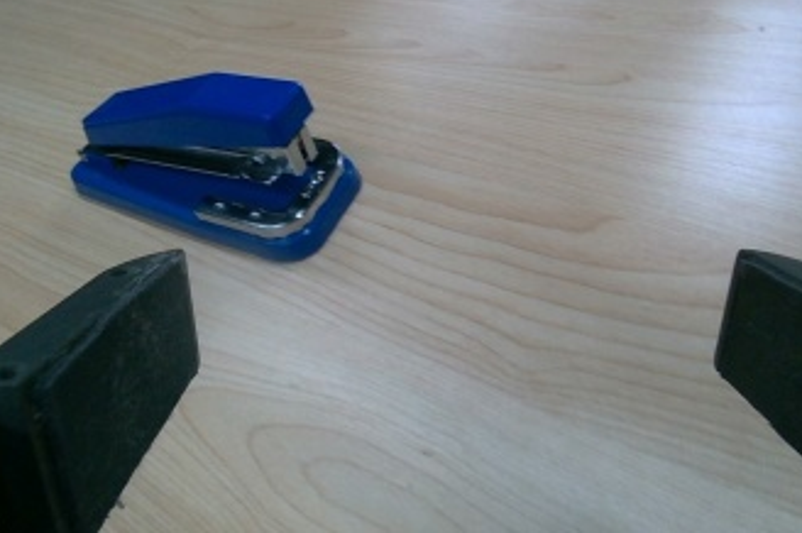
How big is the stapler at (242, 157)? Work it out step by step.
Real size: about 12.0 cm
Endpoints: (94, 110), (355, 193)
Size in the image = sqrt((355 - 94)^2 + (193 - 110)^2) = 274 px
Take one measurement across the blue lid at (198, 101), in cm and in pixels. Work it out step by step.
Real size: about 2.6 cm
Endpoints: (198, 77), (198, 145)
Size in the image = 145 - 77 = 68 px
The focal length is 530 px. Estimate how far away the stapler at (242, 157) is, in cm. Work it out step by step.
Distance from the camera = focal length * real size / size in the image = 530 * 12.0 / 274 = 23.2 cm
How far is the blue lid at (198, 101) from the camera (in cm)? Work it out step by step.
Distance from the camera = focal length * real size / size in the image = 530 * 2.6 / 68 = 20.3 cm
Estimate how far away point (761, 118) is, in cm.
23.4
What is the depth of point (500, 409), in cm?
16.1
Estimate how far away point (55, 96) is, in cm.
31.8
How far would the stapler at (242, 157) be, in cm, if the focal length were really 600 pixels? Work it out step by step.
Distance from the camera = focal length * real size / size in the image = 600 * 12.0 / 274 = 26.3 cm
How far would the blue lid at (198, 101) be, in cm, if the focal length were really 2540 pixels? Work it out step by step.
Distance from the camera = focal length * real size / size in the image = 2540 * 2.6 / 68 = 97.1 cm
